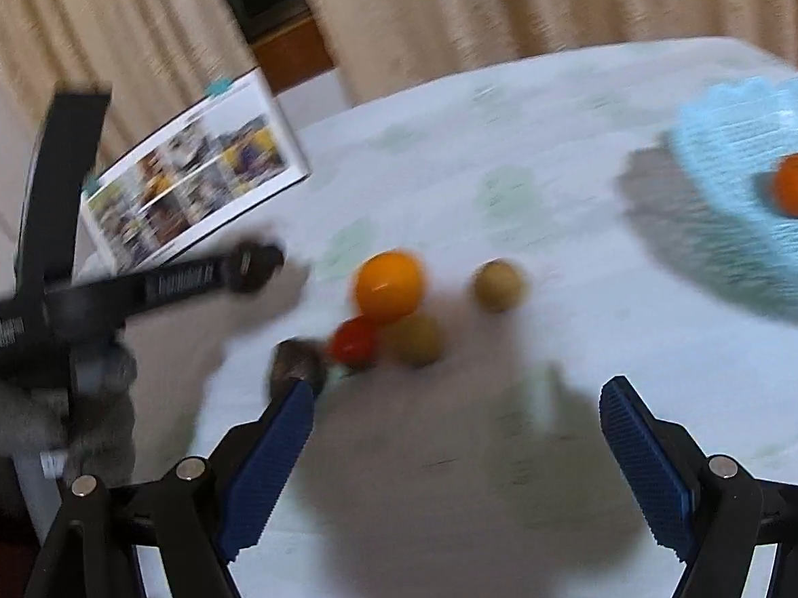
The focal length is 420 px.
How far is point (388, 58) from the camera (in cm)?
66.8
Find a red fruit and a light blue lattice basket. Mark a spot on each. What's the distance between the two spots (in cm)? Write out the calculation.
Red fruit: pixel (353, 346), depth ≈ 20.1 cm
Light blue lattice basket: pixel (730, 138), depth ≈ 21.2 cm
Gap in the image plane ≈ 25.5 cm
Depth gap = 21.2 - 20.1 = 1.1 cm
Distance = √(gap in the image plane² + depth gap²) = √(25.5² + 1.1²) = 25.5 cm
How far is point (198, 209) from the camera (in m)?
0.413
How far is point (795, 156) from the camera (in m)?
0.168
